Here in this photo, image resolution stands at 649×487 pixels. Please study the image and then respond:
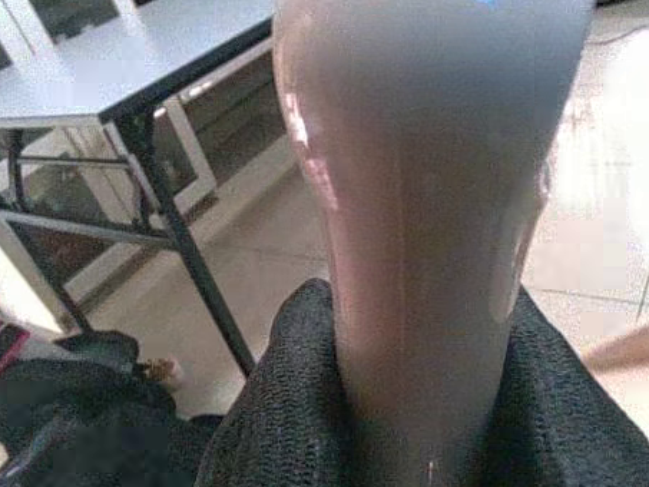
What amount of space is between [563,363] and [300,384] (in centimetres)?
3.2

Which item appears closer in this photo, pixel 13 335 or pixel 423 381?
pixel 423 381

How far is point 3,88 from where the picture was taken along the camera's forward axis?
1.02 m

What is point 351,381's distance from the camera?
2.59 inches

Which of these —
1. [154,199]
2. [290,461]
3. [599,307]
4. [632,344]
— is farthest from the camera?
[599,307]

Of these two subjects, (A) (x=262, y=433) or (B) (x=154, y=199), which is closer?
(A) (x=262, y=433)

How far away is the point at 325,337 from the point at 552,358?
2.8 centimetres

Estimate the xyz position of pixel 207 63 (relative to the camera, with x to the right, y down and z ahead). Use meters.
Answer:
(-0.153, -0.235, 0.790)

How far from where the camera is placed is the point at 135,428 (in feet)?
2.97

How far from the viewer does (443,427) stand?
6.3cm

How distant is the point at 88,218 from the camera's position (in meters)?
1.02

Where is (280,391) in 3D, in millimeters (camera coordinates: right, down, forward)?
(-5, 17, 67)

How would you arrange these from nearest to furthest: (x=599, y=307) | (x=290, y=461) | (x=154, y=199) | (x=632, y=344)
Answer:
(x=290, y=461)
(x=632, y=344)
(x=154, y=199)
(x=599, y=307)

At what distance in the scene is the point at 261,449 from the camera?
0.199ft

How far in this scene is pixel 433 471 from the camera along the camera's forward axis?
0.07 meters

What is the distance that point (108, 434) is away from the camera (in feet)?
2.95

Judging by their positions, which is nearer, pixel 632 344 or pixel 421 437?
pixel 421 437

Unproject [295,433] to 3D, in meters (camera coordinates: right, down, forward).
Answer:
(-0.003, 0.020, 0.062)

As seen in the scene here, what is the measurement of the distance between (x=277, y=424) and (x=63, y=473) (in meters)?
0.95

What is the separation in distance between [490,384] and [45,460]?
100.4 centimetres

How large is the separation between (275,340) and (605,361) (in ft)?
1.99

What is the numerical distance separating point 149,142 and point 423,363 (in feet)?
2.50

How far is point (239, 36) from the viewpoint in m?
0.82
